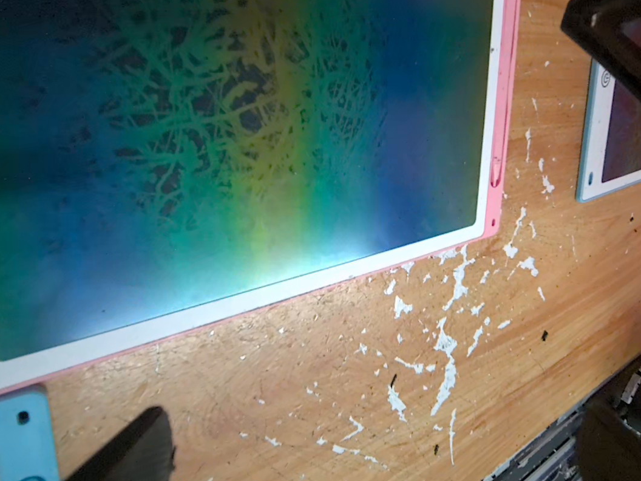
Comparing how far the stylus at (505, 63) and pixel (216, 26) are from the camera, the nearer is pixel (216, 26).
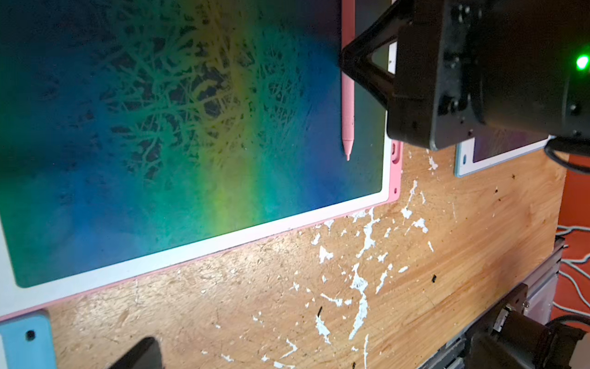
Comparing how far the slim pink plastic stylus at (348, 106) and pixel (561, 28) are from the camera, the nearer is pixel (561, 28).
